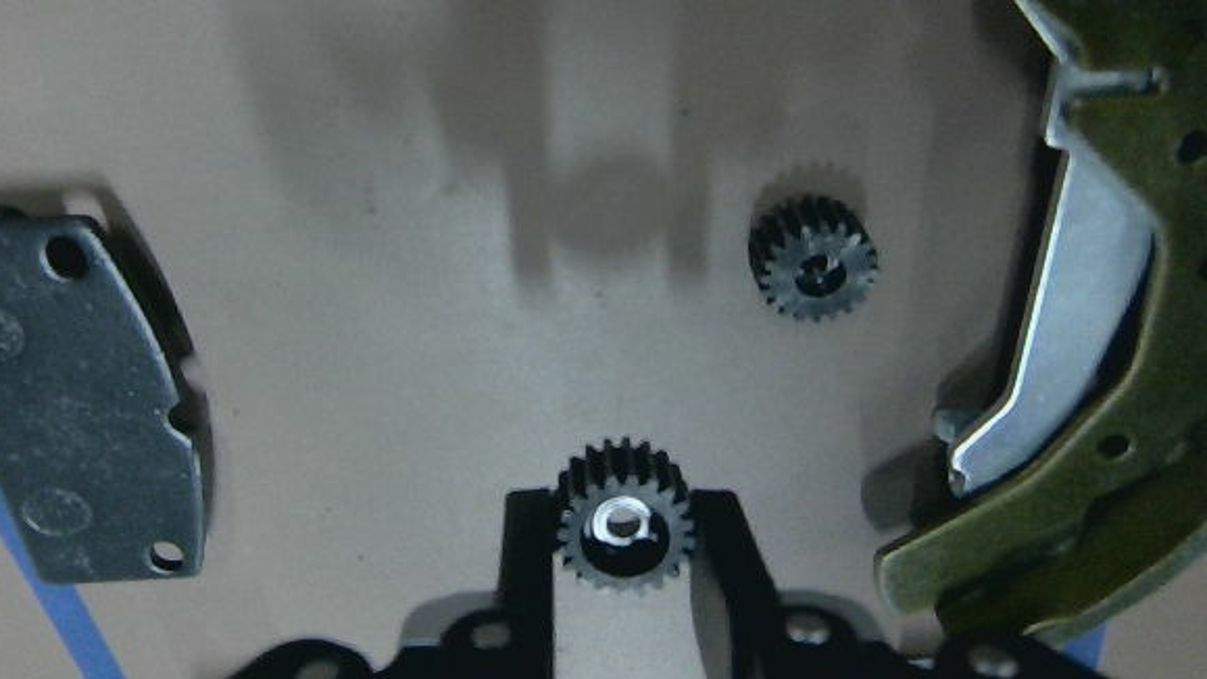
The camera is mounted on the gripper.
1. How far should the jaws open to grab the gear at [626, 523]? Tell me briefly.
Maybe 2.0 centimetres.
